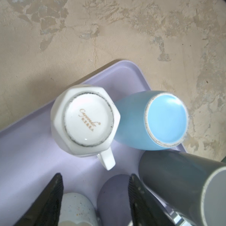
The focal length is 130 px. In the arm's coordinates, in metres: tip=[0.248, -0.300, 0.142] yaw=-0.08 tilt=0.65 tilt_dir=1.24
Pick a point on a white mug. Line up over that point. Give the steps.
White mug: at (84, 122)
Going straight down, the gripper lands at: (81, 153)
Error right in the image: about -0.007 m (measured parallel to the ground, though from here the point appears right of the landing spot)
Error up in the image: about 0.043 m
Image right, in the arm's axes = (cos(yaw), sin(yaw)) = (cos(-0.08), sin(-0.08)) = (0.997, -0.080)
Image up, in the arm's axes = (-sin(yaw), cos(yaw)) = (0.080, 0.997)
Move = error right * image right + error up * image up = -0.007 * (0.997, -0.080) + 0.043 * (0.080, 0.997) = (-0.004, 0.043) m
New position = tip + move = (0.248, -0.300) + (-0.004, 0.043) = (0.244, -0.257) m
Length of the move = sqrt((-0.004)^2 + 0.043^2) = 0.043 m
Already lined up (within 0.02 m)? 0.043 >= 0.02, so no
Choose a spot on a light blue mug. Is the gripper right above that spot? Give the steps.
Light blue mug: at (148, 121)
Going straight down, the gripper lands at: (81, 153)
Error right in the image: about 0.062 m
Error up in the image: about 0.045 m
Image right, in the arm's axes = (cos(yaw), sin(yaw)) = (cos(-0.08), sin(-0.08)) = (0.997, -0.080)
Image up, in the arm's axes = (-sin(yaw), cos(yaw)) = (0.080, 0.997)
Move = error right * image right + error up * image up = 0.062 * (0.997, -0.080) + 0.045 * (0.080, 0.997) = (0.065, 0.040) m
New position = tip + move = (0.248, -0.300) + (0.065, 0.040) = (0.313, -0.260) m
Length of the move = sqrt(0.065^2 + 0.040^2) = 0.076 m
Lined up (within 0.02 m)? 0.076 >= 0.02, so no
